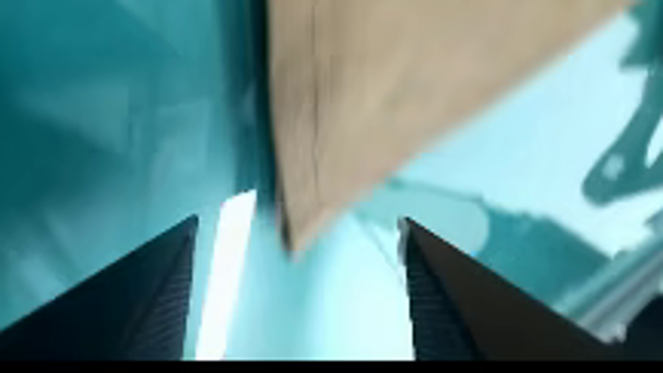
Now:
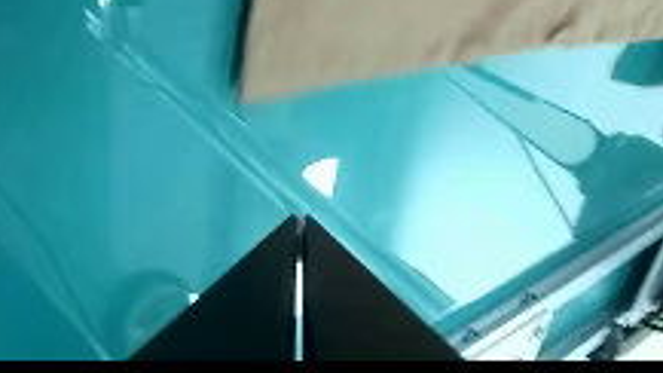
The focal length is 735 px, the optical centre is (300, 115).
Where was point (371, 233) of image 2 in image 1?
out of view
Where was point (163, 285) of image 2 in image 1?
out of view
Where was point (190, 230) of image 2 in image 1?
out of view
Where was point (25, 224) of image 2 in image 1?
out of view
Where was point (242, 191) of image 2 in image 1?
out of view
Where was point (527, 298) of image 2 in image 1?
out of view
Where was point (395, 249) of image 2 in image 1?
out of view
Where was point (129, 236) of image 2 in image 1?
out of view
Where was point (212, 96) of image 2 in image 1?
out of view
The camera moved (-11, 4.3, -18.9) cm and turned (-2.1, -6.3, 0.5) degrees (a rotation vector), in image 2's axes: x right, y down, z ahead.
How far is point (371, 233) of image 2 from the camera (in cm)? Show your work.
Match in image 1: out of view, so can't triangulate
Depth ≈ 39.6 cm
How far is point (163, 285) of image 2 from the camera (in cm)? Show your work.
Match in image 1: out of view, so can't triangulate
Depth ≈ 31.9 cm
